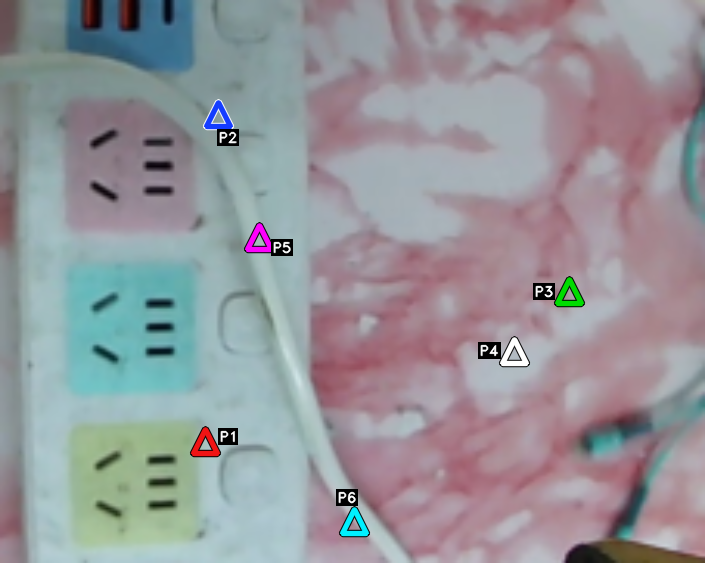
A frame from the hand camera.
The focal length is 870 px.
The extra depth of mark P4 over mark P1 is 0.08 m.
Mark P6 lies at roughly 0.28 m from the camera.
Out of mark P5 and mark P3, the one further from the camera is mark P3.
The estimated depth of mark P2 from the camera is 0.22 m.
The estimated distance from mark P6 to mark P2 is 0.14 m.
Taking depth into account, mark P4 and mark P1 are 0.12 m apart.
